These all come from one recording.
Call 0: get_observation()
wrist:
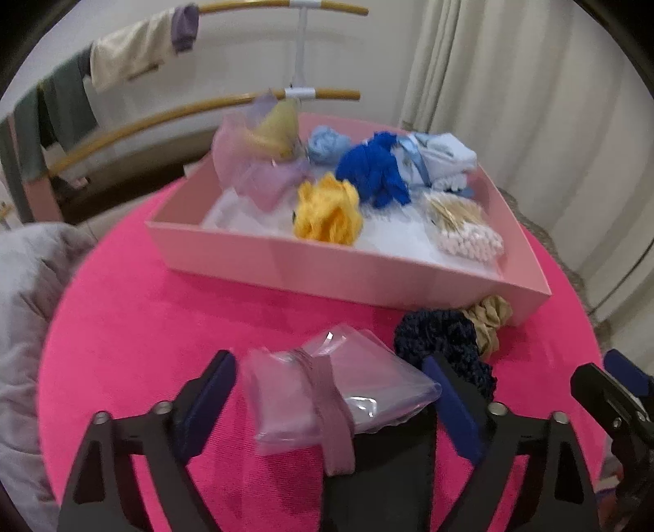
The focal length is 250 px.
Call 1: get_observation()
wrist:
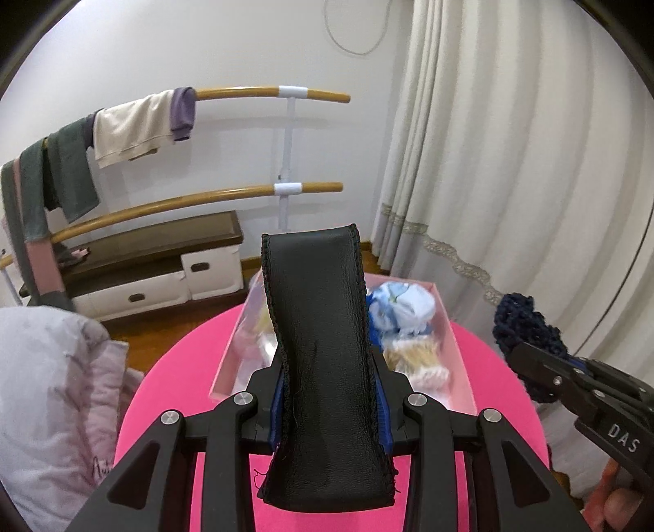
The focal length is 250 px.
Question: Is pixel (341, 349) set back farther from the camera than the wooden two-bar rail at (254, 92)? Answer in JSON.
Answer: {"result": false}

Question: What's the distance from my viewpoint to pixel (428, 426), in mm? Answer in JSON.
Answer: {"result_mm": 62}

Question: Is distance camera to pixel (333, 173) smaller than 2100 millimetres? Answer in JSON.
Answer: {"result": true}

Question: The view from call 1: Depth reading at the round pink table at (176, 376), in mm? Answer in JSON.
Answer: {"result_mm": 286}

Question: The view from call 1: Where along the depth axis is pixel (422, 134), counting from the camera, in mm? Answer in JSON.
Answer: {"result_mm": 1126}

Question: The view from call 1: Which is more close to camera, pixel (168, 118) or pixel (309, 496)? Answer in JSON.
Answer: {"result": "pixel (309, 496)"}

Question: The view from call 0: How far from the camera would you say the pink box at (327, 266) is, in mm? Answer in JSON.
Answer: {"result_mm": 128}

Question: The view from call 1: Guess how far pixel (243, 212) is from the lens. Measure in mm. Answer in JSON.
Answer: {"result_mm": 1430}

